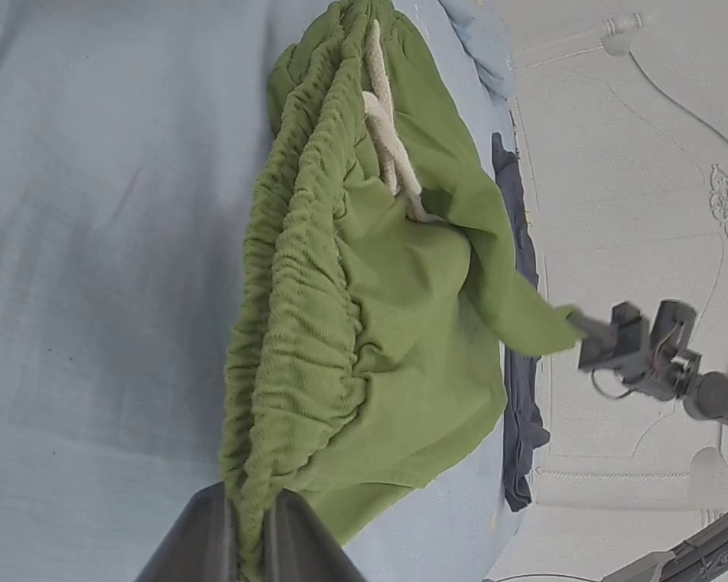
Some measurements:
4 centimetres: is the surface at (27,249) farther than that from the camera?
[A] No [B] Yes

B

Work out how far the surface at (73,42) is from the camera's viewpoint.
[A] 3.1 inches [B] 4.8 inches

A

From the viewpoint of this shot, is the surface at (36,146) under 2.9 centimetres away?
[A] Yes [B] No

B

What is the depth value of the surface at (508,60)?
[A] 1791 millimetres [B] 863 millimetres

B

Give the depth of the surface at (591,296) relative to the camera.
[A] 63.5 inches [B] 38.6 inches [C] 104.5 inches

B

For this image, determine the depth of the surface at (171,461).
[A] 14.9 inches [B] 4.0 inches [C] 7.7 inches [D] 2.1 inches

B

